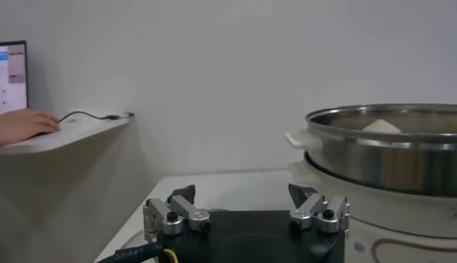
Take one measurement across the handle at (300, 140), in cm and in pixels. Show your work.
Physical span ≈ 5.2 cm
Opposite edges: (288, 140), (320, 140)
Span in pixels = 320 - 288 = 32 px
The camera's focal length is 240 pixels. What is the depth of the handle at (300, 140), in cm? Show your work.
Depth = focal length * physical span / span in pixels = 240 * 5.2 / 32 = 39.0 cm
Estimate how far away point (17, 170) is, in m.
0.82
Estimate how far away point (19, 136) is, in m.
0.45
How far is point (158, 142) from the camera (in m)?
0.77
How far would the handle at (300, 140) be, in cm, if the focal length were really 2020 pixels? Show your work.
Depth = focal length * physical span / span in pixels = 2020 * 5.2 / 32 = 328.2 cm
